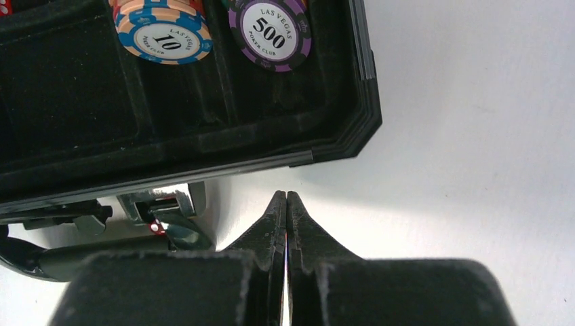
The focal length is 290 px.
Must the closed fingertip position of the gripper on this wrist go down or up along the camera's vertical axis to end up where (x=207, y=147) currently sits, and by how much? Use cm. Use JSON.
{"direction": "up", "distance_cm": 2.4}

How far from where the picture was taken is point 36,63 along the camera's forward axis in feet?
0.540

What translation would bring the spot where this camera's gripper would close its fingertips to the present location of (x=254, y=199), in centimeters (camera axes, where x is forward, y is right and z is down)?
(2.3, -1.9, 0.4)

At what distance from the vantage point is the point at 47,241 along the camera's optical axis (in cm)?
19.8

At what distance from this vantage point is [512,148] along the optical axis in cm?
14.8

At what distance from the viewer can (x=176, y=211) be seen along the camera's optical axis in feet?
0.449

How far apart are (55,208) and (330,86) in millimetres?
139

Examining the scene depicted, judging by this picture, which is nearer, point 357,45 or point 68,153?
point 357,45

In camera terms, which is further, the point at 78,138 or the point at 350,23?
the point at 78,138

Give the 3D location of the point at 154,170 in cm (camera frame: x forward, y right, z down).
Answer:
(12.8, -6.0, 0.3)

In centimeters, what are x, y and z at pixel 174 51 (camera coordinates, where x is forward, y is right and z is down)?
(13.9, -5.5, -5.3)

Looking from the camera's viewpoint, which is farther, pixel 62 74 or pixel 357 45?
pixel 62 74

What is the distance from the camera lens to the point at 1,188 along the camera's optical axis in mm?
145

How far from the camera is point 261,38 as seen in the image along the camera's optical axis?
132 millimetres

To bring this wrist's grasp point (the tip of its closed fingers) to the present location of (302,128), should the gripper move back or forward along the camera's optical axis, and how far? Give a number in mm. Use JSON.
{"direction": "back", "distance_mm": 30}

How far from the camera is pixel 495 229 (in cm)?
15.8

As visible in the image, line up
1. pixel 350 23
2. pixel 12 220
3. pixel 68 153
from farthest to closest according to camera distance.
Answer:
pixel 68 153 → pixel 12 220 → pixel 350 23

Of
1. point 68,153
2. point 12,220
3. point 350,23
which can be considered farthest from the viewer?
point 68,153

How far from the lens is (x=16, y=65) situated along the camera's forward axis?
16.6cm

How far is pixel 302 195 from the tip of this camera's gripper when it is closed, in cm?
2.0

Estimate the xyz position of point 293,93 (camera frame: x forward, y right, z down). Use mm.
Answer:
(145, 2, -34)

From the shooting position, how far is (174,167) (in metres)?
0.126

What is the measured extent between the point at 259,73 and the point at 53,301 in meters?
0.222

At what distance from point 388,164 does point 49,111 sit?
0.647 feet

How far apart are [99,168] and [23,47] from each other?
9.5cm

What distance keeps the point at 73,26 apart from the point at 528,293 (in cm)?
29.0

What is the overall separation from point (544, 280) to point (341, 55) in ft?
0.549
